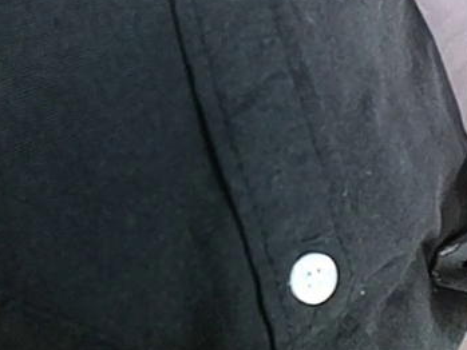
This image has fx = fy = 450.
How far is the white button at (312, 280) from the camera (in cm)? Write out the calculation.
Actual span ≈ 1.4 cm
Edge pixels: (309, 303), (317, 253)
Apparent span = sqrt((317 - 309)^2 + (303 - 253)^2) = 51 px
Distance from the camera = focal length * actual span / apparent span = 450 * 1.4 / 51 = 12.4 cm
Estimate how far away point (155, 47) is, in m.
0.093
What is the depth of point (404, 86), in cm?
17.2
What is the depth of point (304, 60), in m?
0.121
